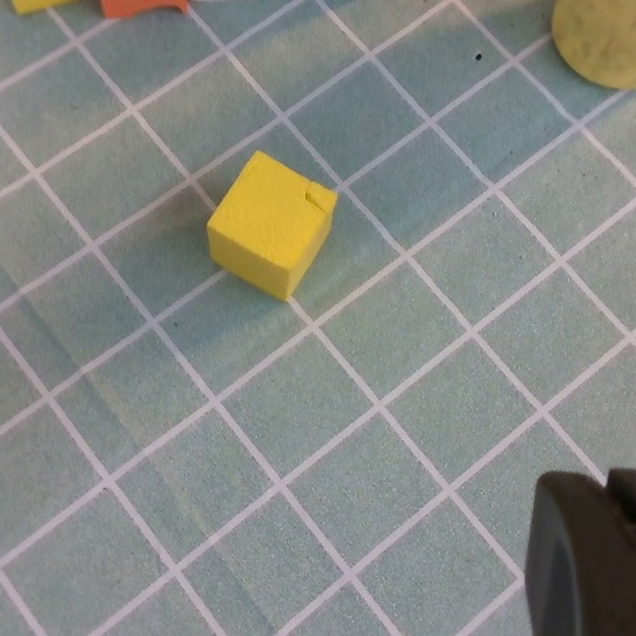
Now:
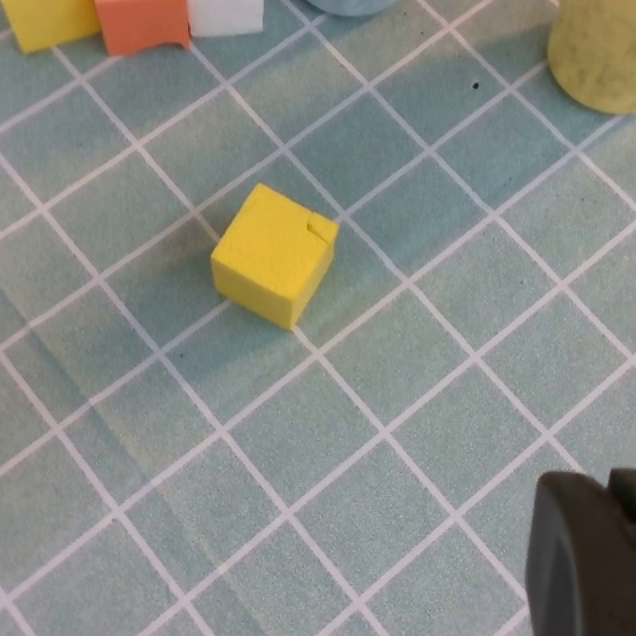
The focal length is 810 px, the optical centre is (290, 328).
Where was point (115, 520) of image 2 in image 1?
[106, 489]
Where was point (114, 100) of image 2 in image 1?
[109, 63]
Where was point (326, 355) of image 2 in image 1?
[321, 327]
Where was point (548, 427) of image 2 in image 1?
[543, 403]
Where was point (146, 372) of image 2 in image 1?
[139, 341]
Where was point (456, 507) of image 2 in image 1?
[450, 481]
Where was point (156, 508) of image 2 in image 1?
[148, 478]
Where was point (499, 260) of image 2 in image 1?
[498, 235]
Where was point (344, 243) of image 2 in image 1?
[342, 214]
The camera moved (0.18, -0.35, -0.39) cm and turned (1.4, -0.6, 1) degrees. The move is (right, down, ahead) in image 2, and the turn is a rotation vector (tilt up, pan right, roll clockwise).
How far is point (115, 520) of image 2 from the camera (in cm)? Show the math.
Match in image 1: (106, 489)
Lens distortion: small
Corrected for the turn = (106, 489) rotated by (-1.4, 0.6, -1) degrees = (117, 512)
Parallax in y = 512 - 520 = -8 px, too small to triangulate
Estimated depth: about 30.7 cm
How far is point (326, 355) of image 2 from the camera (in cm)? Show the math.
Match in image 1: (321, 327)
Lens distortion: small
Corrected for the turn = (321, 327) rotated by (-1.4, 0.6, -1) degrees = (330, 346)
Parallax in y = 346 - 355 = -9 px, too small to triangulate
Estimated depth: about 33.1 cm
